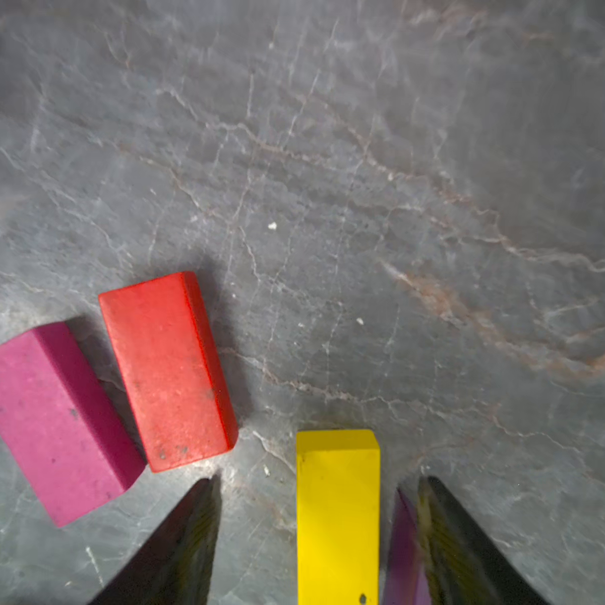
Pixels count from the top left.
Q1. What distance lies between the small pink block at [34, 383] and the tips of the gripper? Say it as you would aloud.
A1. ten centimetres

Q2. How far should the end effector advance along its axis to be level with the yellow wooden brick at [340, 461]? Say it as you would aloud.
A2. two centimetres

